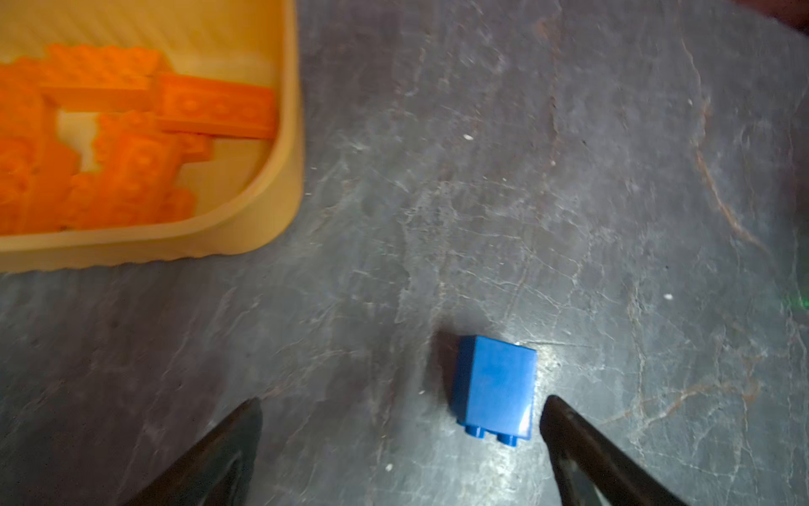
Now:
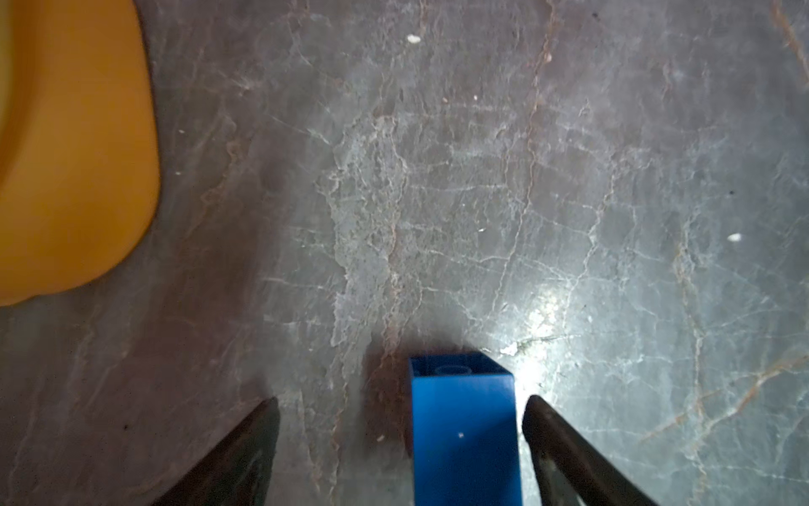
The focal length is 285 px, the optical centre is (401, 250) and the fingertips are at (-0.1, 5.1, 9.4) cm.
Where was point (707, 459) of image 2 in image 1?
[645, 446]
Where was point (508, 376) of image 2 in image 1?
[533, 352]
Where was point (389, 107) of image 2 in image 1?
[449, 176]
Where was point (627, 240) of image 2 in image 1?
[597, 287]
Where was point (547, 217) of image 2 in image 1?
[545, 263]
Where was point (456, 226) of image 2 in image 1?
[485, 258]
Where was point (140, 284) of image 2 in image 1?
[272, 261]
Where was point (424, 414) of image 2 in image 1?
[480, 366]
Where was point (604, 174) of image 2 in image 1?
[584, 241]
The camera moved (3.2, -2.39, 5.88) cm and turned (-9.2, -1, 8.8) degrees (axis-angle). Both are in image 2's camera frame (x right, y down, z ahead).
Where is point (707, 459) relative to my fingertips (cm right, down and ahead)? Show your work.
Match in image 1: (645, 446)
Lens distortion: small
Without the rotation = (645, 446) rotated by (9.2, 1, -8.8) degrees = (656, 351)
Parallax in y = 351 - 459 = -108 px
Pixels from centre = 351 - 250 = 101 px
Depth = (focal length * move down - pixels from centre * move ahead) / parallax = (285 * (-2.39) - 101 * 5.88) / (-108) = (-681.15 - 593.88) / (-108) = -1275.03 / (-108) = 11.8 cm
Right of the camera ≈ 12.7 cm
Down from the camera ≈ 8.1 cm
From the fingertips = (right, down, depth) - fingertips = (12.7, 8.1, 11.8) - (-0.1, 5.1, 9.4) = (12.8, 3.0, 2.4) cm
If I closed now, would that point be between the fingertips? no
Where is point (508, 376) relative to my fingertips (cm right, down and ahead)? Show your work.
Match in image 1: (533, 352)
Lens distortion: small
Without the rotation = (533, 352) rotated by (9.2, 1, -8.8) degrees = (544, 283)
Parallax in y = 283 - 376 = -93 px
Pixels from centre = 283 - 250 = 33 px
Depth = (focal length * move down - pixels from centre * move ahead) / parallax = (285 * (-2.39) - 33 * 5.88) / (-93) = (-681.15 - 194.04) / (-93) = -875.19 / (-93) = 9.4 cm
Right of the camera ≈ 3.5 cm
Down from the camera ≈ 3.9 cm
From the fingertips = (right, down, depth) - fingertips = (3.5, 3.9, 9.4) - (-0.1, 5.1, 9.4) = (3.6, -1.2, 0.0) cm
If I closed now, would that point be between the fingertips? maybe
